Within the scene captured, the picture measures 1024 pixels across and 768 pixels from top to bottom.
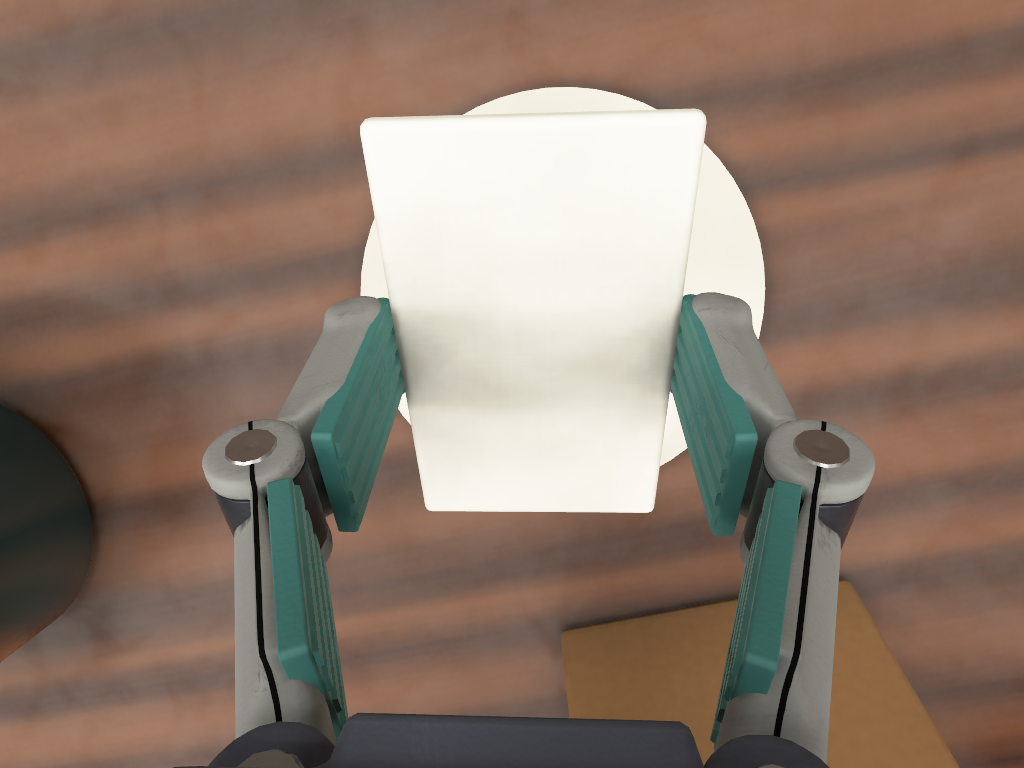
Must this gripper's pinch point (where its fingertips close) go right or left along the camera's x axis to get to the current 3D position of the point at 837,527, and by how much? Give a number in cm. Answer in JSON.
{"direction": "right", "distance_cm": 4.3}

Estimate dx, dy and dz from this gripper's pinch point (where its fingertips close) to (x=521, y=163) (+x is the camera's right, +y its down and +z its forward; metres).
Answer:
(-0.003, -0.037, -0.020)

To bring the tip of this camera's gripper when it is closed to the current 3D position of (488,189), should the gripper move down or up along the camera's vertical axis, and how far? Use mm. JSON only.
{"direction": "up", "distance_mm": 33}

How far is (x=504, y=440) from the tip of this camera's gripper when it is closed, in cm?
2.7

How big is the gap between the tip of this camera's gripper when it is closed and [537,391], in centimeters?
1.2

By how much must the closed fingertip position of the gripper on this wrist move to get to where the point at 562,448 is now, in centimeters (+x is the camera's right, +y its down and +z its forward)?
(0.7, 1.8, 2.1)

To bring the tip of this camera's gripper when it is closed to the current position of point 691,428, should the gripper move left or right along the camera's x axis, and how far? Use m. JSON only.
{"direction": "right", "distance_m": 0.031}

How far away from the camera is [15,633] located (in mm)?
292

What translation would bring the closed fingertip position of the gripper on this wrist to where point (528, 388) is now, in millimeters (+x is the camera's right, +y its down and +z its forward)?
(-1, 3, 11)

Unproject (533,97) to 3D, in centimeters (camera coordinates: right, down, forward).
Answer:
(0.9, -11.8, 27.2)

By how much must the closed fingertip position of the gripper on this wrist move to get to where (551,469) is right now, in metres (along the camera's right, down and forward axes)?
(0.005, 0.023, 0.026)

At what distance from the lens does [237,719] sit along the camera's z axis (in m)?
0.08

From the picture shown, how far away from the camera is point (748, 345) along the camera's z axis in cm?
12.1

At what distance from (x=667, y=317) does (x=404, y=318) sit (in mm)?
54

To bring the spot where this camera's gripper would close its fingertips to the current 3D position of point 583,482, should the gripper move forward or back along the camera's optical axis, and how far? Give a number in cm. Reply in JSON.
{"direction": "forward", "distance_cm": 2.8}

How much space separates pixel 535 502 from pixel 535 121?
3.72 inches

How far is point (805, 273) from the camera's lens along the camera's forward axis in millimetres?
286

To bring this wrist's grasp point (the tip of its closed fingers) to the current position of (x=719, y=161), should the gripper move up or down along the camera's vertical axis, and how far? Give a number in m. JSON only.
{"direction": "up", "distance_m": 0.090}

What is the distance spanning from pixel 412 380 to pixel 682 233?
0.07m

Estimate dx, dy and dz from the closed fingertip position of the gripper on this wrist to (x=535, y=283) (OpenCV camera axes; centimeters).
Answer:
(0.0, -1.8, -0.5)
